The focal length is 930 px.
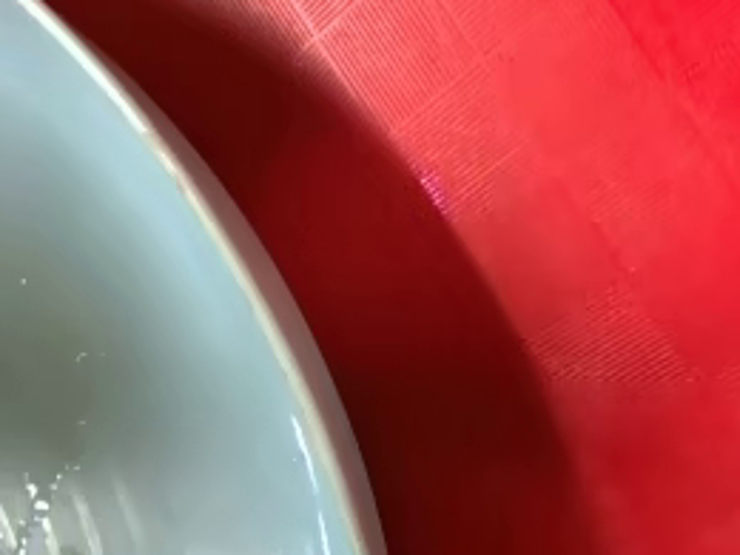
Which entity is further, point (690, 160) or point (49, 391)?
point (49, 391)

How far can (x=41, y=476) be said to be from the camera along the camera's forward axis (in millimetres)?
116

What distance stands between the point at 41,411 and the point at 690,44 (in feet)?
0.28

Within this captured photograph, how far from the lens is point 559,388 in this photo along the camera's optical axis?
91mm

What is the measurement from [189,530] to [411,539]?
0.088ft

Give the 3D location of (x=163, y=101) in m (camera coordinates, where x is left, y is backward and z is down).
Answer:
(0.022, -0.104, -0.019)

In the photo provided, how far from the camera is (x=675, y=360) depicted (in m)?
0.09

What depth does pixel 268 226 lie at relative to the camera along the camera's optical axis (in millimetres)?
101

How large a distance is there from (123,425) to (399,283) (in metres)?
0.04

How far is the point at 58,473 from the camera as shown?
11.5cm

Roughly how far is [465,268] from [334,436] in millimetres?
23

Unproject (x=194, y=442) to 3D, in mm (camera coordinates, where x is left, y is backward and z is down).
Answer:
(20, -105, 19)

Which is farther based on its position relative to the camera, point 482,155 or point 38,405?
point 38,405

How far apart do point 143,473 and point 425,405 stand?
0.04 m

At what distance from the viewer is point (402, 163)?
0.09 meters

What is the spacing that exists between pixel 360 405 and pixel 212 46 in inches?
1.62

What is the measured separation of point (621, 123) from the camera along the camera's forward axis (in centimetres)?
8.6

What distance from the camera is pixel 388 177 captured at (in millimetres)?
95

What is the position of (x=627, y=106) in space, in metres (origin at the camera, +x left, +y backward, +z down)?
(-0.024, -0.085, -0.015)

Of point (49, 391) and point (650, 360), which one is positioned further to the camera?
point (49, 391)

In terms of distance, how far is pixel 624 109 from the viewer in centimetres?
8.6
